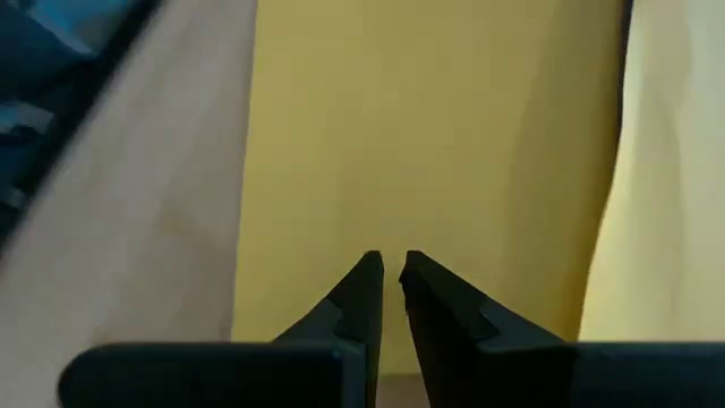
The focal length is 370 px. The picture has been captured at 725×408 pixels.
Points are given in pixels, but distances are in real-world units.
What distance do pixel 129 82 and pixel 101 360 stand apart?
163 millimetres

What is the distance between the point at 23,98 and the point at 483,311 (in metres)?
0.198

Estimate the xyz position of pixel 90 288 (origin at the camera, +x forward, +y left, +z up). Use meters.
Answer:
(0.126, 0.095, -0.029)

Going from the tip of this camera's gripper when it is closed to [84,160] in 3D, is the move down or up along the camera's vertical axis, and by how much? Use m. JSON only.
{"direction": "up", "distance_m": 0.037}

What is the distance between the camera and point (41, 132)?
0.504 ft

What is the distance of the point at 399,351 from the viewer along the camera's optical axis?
0.344 feet

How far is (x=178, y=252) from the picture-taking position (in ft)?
0.416

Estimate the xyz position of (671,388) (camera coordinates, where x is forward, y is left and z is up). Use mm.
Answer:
(35, -29, -17)

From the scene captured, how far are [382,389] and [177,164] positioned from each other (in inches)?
4.28

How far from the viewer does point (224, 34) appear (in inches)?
6.35

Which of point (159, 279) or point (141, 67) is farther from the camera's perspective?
point (141, 67)

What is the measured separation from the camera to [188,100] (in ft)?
0.496

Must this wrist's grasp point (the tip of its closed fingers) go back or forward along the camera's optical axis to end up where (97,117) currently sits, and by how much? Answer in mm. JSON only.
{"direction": "forward", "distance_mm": 44}

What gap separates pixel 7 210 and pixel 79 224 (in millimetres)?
33

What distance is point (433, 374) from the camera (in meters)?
0.082

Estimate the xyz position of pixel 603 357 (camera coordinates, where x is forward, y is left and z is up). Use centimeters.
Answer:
(3.4, -2.3, -1.4)

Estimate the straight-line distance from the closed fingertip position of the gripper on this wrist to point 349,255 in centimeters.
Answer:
1.6

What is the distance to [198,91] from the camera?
0.152 m

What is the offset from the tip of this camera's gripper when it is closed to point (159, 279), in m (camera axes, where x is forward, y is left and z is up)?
(0.015, 0.080, -0.007)

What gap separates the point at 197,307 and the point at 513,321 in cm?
9.8

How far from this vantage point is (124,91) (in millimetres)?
157

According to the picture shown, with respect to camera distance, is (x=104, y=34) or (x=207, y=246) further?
(x=104, y=34)

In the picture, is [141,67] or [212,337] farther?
[141,67]

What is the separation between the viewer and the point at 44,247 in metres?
0.134

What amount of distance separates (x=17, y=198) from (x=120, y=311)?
69 millimetres
